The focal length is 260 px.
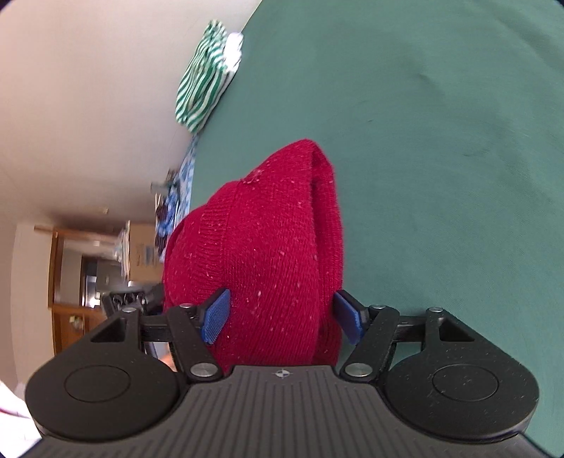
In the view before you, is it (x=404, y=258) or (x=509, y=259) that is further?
(x=404, y=258)

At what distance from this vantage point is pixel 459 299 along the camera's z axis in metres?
0.11

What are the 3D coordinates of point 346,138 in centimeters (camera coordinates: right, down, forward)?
(4.9, -8.0, 20.2)

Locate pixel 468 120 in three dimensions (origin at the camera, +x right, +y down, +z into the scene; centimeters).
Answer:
(10.3, -6.5, 11.2)

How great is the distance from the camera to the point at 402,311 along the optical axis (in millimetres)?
142

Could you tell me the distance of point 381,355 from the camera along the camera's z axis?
0.06 metres

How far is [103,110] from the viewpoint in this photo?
2.309 ft

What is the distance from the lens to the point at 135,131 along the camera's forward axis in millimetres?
865

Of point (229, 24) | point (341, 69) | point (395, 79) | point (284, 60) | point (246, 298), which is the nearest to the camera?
point (246, 298)

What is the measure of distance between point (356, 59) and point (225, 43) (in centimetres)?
45.8

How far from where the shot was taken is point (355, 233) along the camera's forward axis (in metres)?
0.18

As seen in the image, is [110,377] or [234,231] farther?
[234,231]

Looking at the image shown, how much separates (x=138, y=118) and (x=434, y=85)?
0.99 m

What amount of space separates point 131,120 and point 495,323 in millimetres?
1098

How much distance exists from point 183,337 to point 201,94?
0.63 metres

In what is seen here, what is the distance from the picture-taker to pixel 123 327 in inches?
2.96

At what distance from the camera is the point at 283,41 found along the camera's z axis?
1.120 feet

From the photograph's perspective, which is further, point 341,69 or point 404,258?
point 341,69

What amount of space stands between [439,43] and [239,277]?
0.20 m

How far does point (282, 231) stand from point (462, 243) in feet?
0.31

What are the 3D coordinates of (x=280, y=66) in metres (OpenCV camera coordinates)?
(-0.009, -0.251, 0.332)

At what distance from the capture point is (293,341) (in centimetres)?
11.5

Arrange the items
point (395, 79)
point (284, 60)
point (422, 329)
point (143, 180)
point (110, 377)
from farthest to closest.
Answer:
point (143, 180) → point (284, 60) → point (395, 79) → point (422, 329) → point (110, 377)
